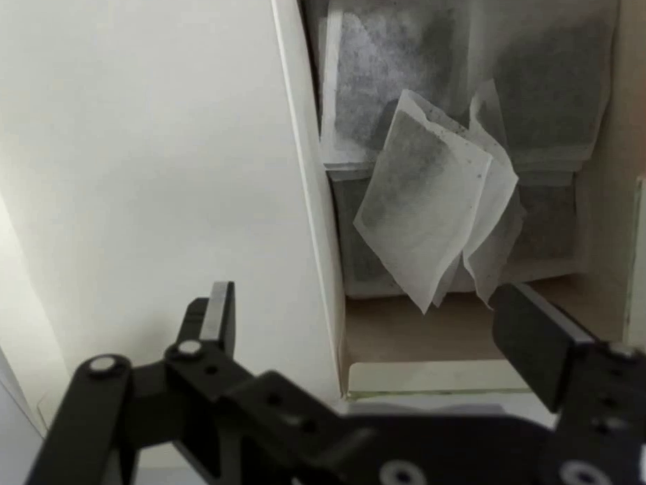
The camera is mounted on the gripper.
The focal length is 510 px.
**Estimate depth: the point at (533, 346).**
Around 5.9 inches

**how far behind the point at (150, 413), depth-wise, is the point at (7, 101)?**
Around 3.4 inches

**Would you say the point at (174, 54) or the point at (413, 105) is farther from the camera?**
The point at (413, 105)

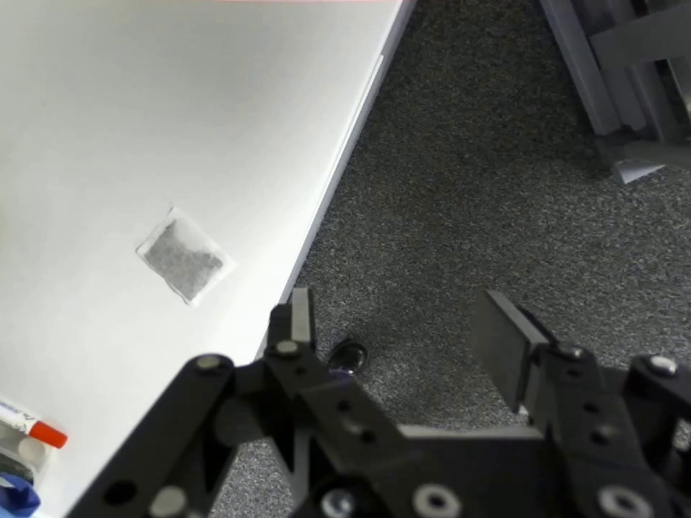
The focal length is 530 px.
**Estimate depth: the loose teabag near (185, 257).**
Around 19.1 inches

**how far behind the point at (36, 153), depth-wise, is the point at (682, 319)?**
Around 40.2 inches

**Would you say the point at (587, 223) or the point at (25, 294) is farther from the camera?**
The point at (587, 223)

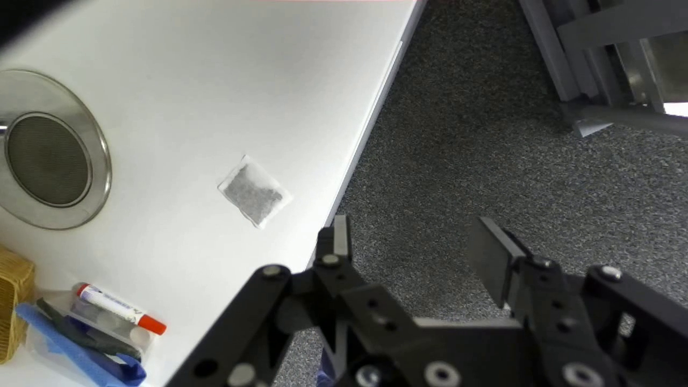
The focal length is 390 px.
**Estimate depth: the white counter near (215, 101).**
Around 18.4 inches

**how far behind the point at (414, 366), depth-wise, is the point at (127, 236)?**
Around 18.4 inches

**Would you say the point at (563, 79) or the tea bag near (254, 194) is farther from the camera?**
The point at (563, 79)

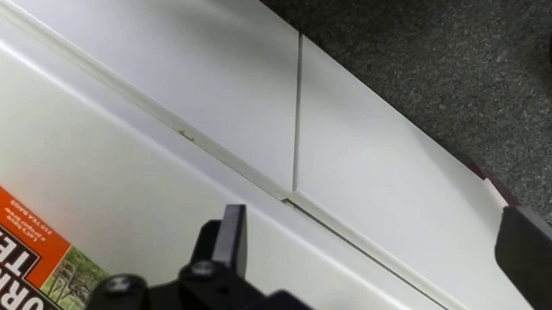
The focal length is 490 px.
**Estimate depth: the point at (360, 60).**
Around 49.9 inches

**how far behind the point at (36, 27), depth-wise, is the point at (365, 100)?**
Around 25.1 inches

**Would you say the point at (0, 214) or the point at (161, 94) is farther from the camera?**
The point at (161, 94)

